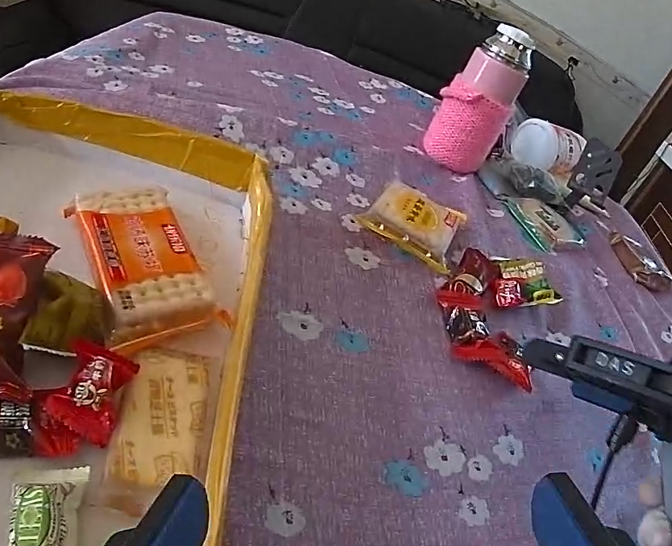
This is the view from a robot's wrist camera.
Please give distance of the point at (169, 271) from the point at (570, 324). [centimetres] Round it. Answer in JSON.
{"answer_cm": 35}
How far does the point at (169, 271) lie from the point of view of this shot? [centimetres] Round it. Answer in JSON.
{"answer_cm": 25}
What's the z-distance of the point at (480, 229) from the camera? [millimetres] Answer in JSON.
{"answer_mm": 466}
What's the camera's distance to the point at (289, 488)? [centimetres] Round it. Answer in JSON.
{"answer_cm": 21}
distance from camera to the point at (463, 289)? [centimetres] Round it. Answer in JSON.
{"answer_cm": 37}
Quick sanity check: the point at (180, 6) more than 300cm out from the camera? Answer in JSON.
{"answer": false}
